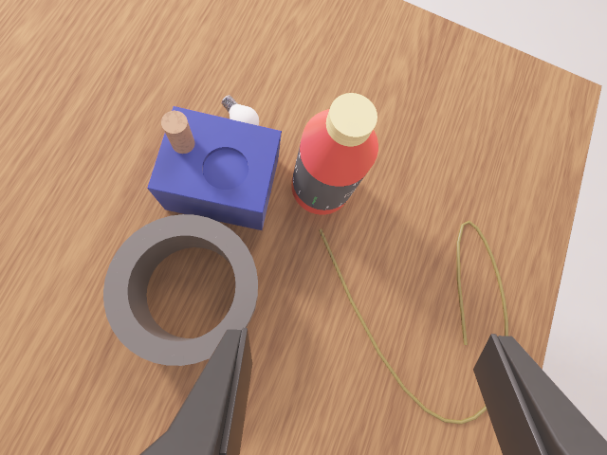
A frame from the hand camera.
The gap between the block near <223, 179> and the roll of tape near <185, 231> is 1.0 centimetres.
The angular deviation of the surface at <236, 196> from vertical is 90 deg.
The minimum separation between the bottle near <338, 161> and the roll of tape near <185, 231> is 6.6 centimetres.
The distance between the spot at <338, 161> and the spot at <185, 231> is 12.5 centimetres.
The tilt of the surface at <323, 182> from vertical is 0 deg.
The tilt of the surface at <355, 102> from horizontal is 0 deg.
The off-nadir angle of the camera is 15 deg.
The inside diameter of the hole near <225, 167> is 3.5 centimetres.
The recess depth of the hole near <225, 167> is 0.4 centimetres.
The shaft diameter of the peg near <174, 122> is 1.7 centimetres.
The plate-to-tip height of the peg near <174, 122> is 3.2 centimetres.
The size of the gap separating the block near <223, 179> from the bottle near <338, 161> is 1.6 centimetres.
